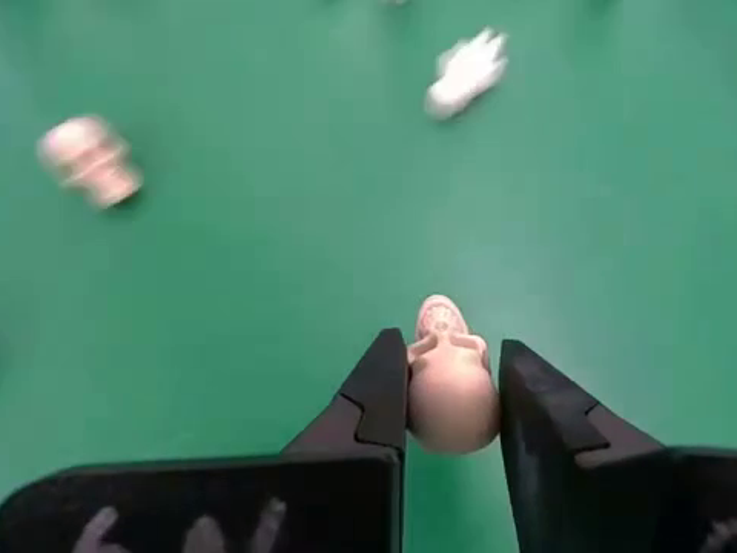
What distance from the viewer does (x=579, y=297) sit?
16.1cm

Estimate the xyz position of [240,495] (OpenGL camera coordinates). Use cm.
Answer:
(-0.9, -1.6, -3.8)

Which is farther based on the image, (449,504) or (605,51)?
(605,51)

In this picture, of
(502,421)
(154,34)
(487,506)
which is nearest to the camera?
(502,421)

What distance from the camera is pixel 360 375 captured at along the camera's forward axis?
3.42 inches

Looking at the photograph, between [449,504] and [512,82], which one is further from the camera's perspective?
[512,82]

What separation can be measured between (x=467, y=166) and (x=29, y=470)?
0.170 meters

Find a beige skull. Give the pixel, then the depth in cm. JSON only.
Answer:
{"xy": [452, 403], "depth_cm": 9.1}

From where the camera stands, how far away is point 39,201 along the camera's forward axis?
0.190 metres

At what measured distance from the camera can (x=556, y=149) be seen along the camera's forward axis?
0.183m

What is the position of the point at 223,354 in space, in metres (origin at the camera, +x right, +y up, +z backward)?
(-0.046, -0.025, -0.163)

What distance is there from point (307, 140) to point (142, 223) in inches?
2.62

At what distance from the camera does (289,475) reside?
0.038 metres

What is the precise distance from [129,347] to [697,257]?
0.631 ft

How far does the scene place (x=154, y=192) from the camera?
18.8 cm

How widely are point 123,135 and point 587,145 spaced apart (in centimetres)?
17.7

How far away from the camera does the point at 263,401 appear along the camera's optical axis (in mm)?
157

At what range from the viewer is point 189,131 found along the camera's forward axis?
0.197 meters
